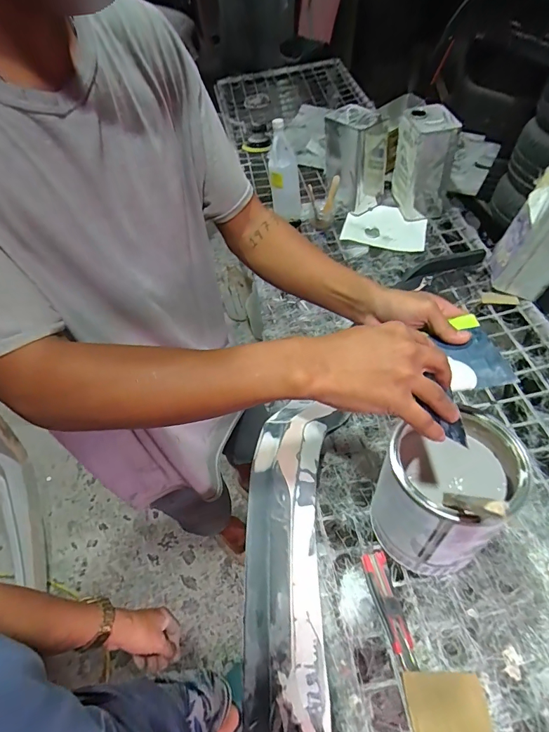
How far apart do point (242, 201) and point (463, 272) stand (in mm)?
671

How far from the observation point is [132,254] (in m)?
0.474

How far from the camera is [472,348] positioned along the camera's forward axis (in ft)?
1.565

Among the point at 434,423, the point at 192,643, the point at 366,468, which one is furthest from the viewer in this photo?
the point at 192,643

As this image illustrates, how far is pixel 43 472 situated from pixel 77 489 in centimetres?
15.6

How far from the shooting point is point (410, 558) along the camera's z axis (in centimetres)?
58.3

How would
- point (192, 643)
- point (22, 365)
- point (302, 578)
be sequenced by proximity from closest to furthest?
point (22, 365)
point (302, 578)
point (192, 643)

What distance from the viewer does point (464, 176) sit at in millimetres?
1260

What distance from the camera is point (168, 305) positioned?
562 millimetres

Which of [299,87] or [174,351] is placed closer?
[174,351]

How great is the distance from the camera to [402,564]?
1.968 feet

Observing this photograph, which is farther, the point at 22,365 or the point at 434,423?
the point at 434,423

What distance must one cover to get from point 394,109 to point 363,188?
1.016 feet

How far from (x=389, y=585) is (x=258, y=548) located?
0.195 m

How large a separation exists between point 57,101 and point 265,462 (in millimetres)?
537

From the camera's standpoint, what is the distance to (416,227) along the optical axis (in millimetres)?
1157

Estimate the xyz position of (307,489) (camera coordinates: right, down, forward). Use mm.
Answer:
(53, 196, 642)

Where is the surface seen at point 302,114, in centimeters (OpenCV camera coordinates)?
(11.0, -97.5, 157.2)

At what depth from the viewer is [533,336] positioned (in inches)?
34.24

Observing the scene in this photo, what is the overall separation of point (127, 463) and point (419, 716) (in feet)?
1.691

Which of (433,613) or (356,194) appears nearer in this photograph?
(433,613)

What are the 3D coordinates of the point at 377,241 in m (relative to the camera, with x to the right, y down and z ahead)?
(0.289, -0.350, 1.140)

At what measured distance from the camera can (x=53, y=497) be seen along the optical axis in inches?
60.29
